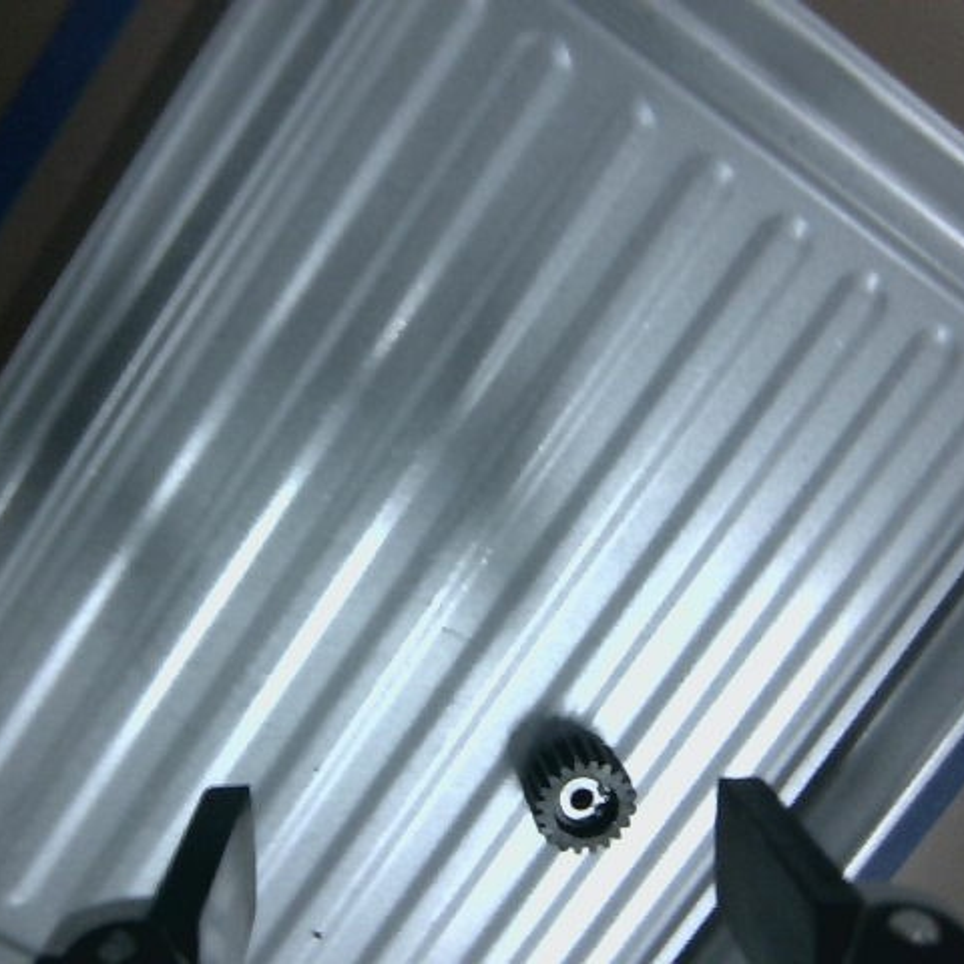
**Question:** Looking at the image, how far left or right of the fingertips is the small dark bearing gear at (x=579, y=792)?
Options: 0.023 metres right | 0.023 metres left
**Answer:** 0.023 metres right

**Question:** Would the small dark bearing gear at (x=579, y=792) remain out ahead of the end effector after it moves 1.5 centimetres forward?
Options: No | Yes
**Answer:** Yes

